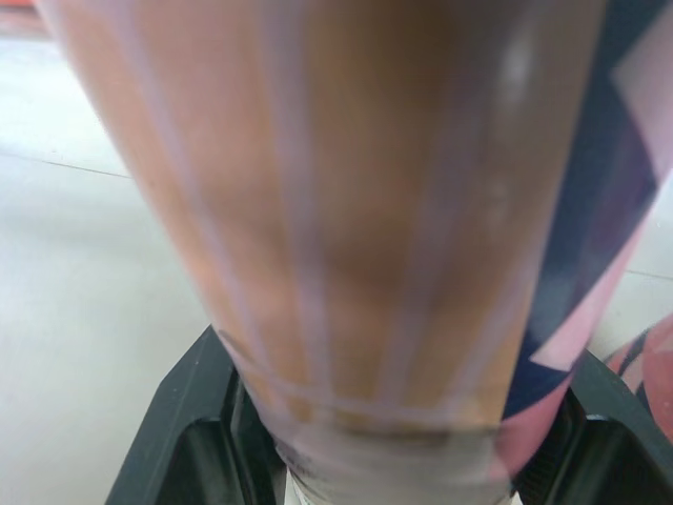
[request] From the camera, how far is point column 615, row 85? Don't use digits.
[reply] Four centimetres.
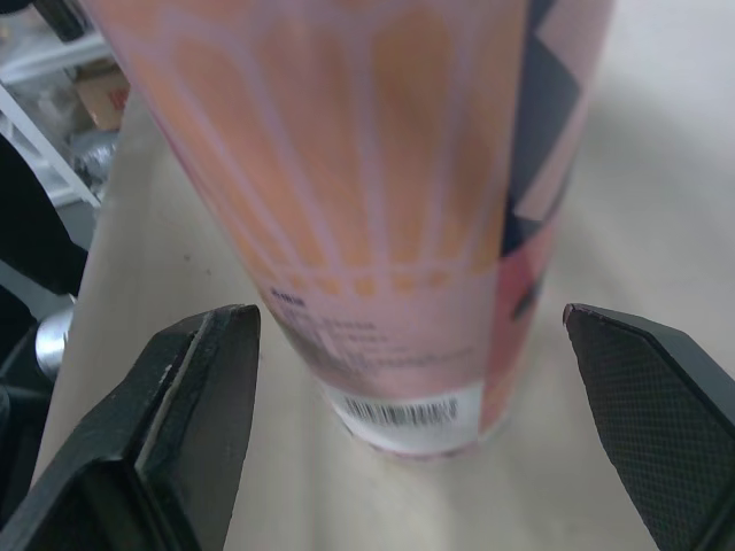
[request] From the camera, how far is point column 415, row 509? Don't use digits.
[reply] Twelve centimetres.
